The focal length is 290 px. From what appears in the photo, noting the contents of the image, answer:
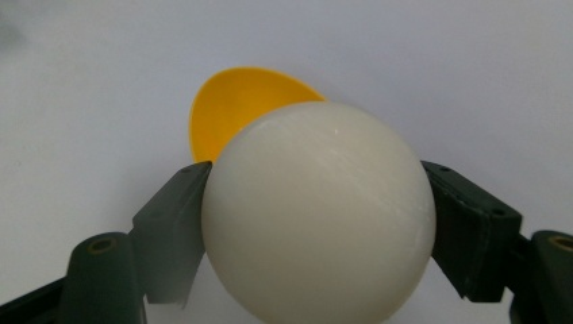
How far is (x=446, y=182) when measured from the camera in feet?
0.263

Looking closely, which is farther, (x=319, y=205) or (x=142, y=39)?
(x=142, y=39)

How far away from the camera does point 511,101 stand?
19.9 centimetres

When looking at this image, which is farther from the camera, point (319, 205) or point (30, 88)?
point (30, 88)

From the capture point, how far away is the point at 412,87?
208 millimetres

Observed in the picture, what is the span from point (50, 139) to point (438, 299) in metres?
0.286

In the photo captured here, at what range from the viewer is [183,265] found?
0.071m

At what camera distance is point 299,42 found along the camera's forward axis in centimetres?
22.7

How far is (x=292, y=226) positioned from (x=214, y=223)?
0.022m

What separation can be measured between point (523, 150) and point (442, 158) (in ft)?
0.169

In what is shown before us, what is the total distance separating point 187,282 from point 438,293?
0.504ft

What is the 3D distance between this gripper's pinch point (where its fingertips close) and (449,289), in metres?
0.122

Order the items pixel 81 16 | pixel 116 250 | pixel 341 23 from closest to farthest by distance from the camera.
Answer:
pixel 116 250
pixel 341 23
pixel 81 16

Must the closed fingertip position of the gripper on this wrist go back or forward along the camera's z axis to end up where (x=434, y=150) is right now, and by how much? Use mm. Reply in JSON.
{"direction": "forward", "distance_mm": 81}

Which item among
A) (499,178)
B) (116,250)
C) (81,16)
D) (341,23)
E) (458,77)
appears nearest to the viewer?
(116,250)

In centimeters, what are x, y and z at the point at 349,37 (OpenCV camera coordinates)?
(4.9, -9.6, 22.5)

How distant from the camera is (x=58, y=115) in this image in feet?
0.738

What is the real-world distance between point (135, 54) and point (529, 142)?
0.960ft

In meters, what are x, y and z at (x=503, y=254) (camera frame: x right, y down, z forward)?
(0.050, 0.021, 0.067)

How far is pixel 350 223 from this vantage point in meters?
0.072

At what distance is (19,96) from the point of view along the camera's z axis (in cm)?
23.3

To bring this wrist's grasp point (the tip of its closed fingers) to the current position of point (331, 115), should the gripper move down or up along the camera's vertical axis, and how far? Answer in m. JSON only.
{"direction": "up", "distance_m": 0.019}

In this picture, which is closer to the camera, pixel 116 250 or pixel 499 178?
pixel 116 250

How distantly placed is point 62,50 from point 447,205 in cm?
30.3

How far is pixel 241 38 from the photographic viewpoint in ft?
0.762

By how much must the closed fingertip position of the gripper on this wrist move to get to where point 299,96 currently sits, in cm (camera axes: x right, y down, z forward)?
(-0.1, -4.3, 5.0)

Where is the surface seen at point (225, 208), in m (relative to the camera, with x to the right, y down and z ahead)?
(-0.016, 0.012, 0.078)
